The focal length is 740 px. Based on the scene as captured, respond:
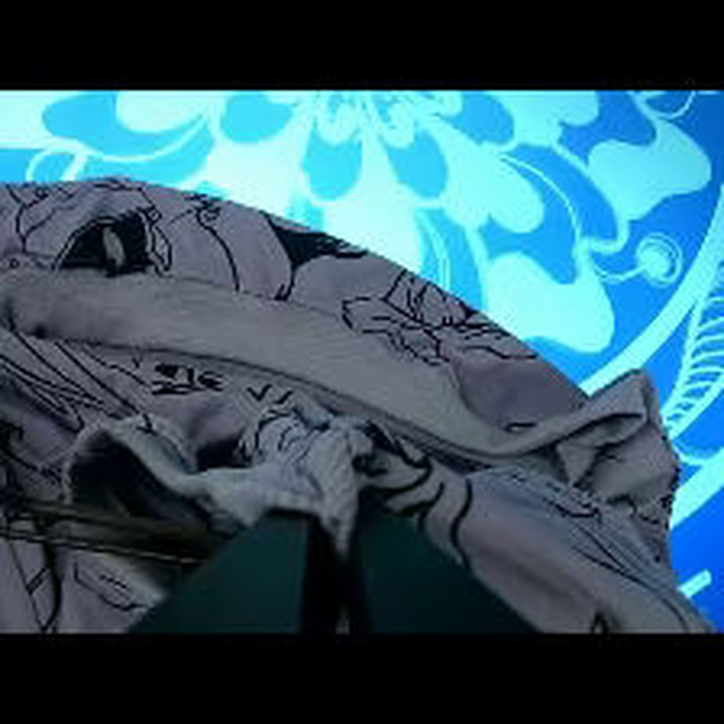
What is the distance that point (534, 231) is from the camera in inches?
21.86

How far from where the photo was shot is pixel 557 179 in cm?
56.5

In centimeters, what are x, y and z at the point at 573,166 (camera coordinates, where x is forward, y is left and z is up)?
(56.9, -19.8, 18.1)

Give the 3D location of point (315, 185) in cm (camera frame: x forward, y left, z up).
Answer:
(53.4, 0.0, 15.6)

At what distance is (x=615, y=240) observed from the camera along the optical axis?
0.56 meters

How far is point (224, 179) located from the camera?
0.53 m

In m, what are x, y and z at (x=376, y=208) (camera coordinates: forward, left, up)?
(0.537, -0.044, 0.140)

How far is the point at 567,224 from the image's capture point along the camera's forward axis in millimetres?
560

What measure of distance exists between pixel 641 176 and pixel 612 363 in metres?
0.15

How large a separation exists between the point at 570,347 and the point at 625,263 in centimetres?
8.3

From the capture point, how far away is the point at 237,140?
0.53 metres

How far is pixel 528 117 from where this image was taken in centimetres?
57.0

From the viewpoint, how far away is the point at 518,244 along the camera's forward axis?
55.1cm

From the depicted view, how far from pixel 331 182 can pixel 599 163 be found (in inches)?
8.35

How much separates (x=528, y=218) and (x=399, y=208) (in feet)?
0.33

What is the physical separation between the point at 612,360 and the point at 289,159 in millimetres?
279

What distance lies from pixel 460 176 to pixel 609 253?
0.13 m

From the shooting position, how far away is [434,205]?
1.790 feet
